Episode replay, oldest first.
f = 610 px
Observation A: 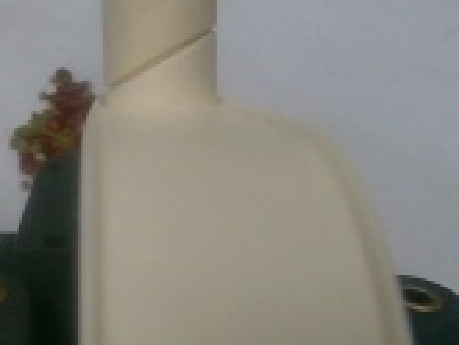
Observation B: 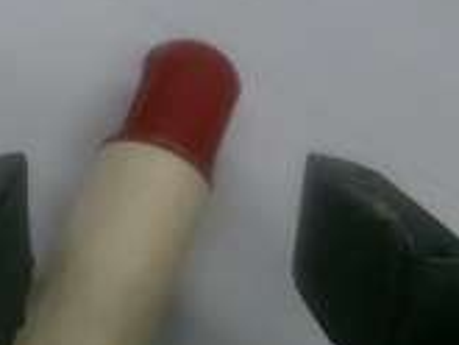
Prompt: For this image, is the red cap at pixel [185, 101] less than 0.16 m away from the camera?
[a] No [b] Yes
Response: [b] Yes

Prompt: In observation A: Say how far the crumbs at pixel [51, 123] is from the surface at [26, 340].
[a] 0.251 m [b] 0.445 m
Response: [a] 0.251 m

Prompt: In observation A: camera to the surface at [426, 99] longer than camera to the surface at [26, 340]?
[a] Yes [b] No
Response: [a] Yes

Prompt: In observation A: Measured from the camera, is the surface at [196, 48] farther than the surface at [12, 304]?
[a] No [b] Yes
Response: [b] Yes

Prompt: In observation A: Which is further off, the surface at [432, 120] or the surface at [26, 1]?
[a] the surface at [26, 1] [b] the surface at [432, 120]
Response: [a] the surface at [26, 1]

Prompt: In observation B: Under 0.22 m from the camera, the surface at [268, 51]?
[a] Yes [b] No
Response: [a] Yes

